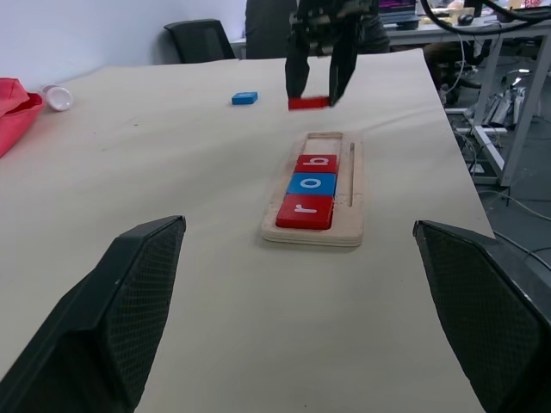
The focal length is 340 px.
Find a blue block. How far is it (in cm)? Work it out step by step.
Location: (306, 184)
Edge pixels: (290, 182), (335, 185)
Size in pixels = √((335 - 290)² + (185 - 182)²) = 45 px
True size ≈ 3.1 cm
Distance from the camera = focal length × true size / size in pixels = 340 × 3.1 / 45 = 23.4 cm
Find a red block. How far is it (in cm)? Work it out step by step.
Location: (301, 211)
Edge pixels: (279, 210), (332, 213)
Size in pixels = √((332 - 279)² + (213 - 210)²) = 53 px
True size ≈ 3.2 cm
Distance from the camera = focal length × true size / size in pixels = 340 × 3.2 / 53 = 20.5 cm
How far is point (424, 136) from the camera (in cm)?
30.9
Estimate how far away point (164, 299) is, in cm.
8.4
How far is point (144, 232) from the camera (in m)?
0.08
